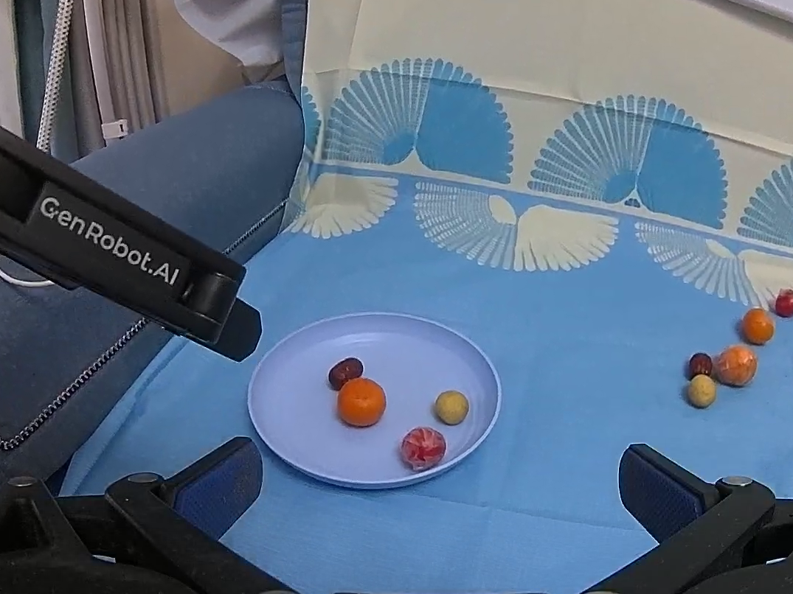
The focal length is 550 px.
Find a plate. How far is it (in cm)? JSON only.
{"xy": [414, 358], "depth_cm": 48.3}
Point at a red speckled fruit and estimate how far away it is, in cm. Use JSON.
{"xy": [423, 448], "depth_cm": 37.4}
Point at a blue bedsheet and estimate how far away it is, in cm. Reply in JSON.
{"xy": [591, 345], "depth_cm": 51.6}
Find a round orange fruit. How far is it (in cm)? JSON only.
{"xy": [755, 325], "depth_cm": 50.6}
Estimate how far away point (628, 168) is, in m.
0.69
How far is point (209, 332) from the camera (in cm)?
11.9
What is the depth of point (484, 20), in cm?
65.9
